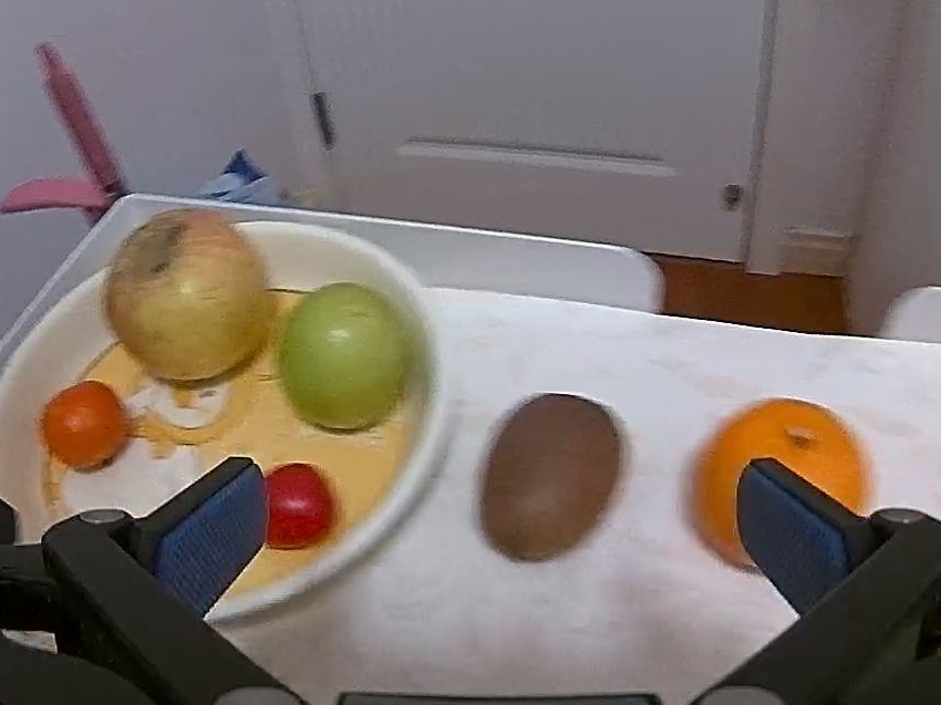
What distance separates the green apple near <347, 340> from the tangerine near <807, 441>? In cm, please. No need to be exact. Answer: About 17 cm, straight-line.
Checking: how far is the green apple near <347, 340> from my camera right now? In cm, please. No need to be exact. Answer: That's 30 cm.
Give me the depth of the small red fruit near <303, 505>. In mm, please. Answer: It's 277 mm away.
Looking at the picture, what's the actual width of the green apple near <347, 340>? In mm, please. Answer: My estimate is 51 mm.
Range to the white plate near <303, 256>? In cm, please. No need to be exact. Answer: Looks like 38 cm.
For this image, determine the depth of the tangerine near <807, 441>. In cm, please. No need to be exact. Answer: Maybe 26 cm.
